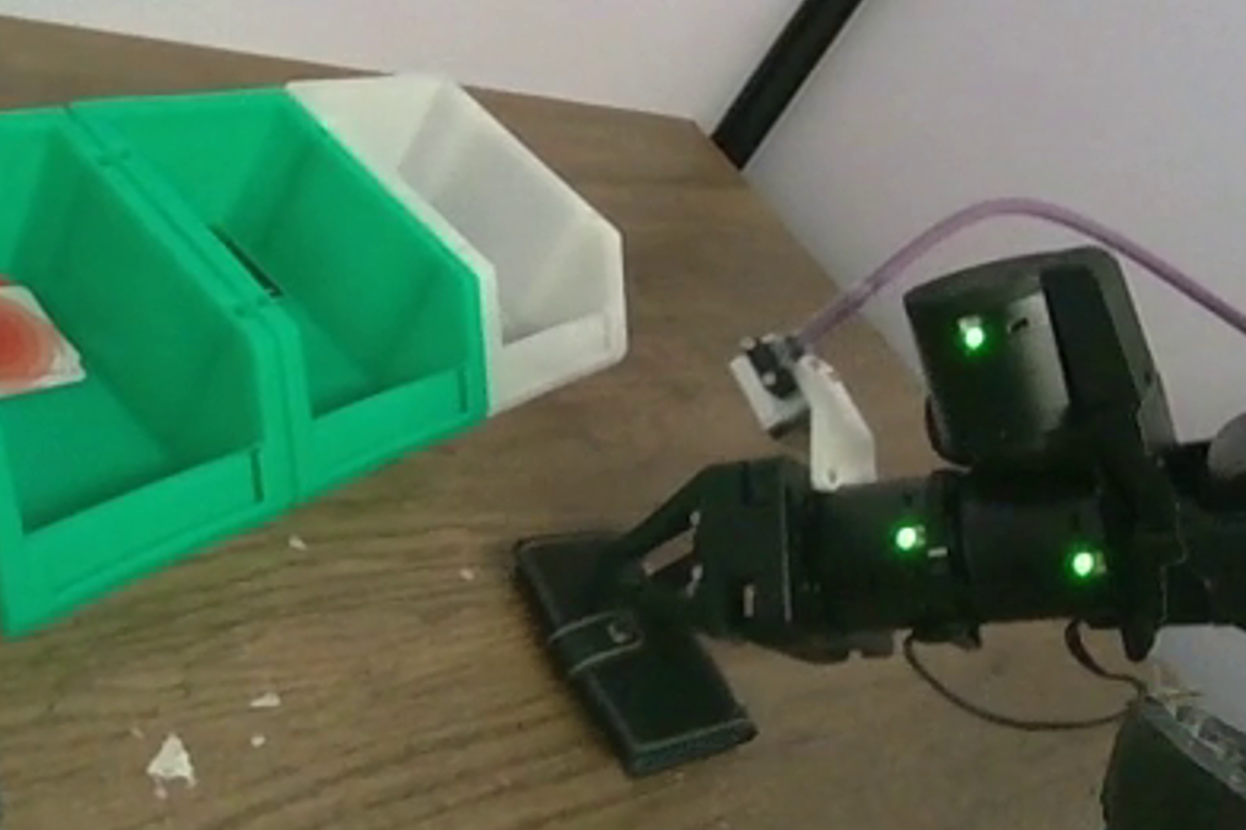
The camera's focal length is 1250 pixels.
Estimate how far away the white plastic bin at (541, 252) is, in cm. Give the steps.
Actual span ≈ 19.0 cm
Opposite edges: (401, 76), (586, 373)
Span in the image = √((586 - 401)² + (373 - 76)²) = 350 px
Depth = focal length × actual span / span in the image = 1250 × 19.0 / 350 = 67.9 cm
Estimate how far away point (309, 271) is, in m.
0.59
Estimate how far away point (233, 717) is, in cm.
42.4
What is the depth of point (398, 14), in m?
0.81
